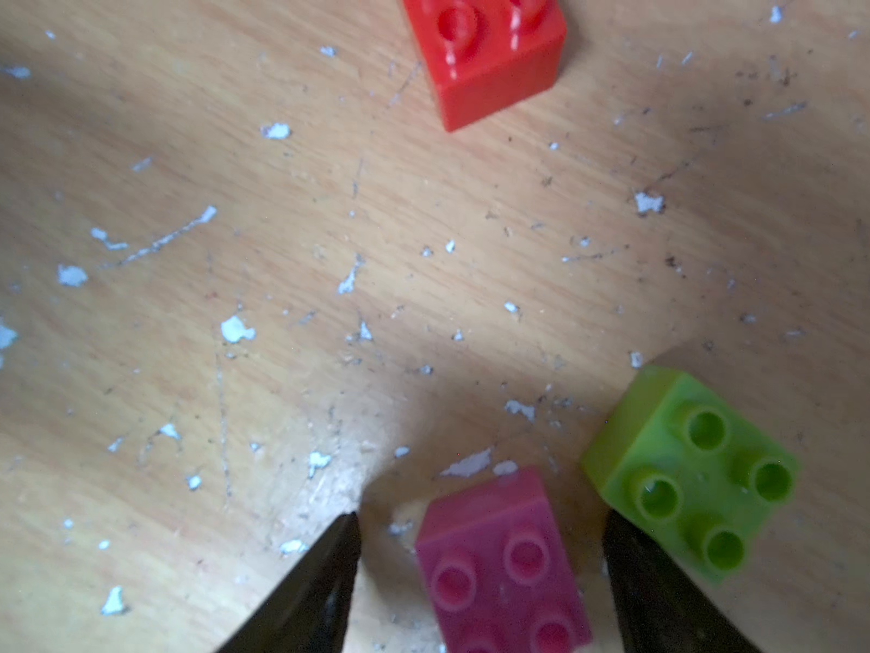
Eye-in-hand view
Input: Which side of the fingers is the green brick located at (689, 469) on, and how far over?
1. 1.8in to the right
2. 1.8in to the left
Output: 1. 1.8in to the right
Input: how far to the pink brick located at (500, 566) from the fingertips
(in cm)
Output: 1.7cm
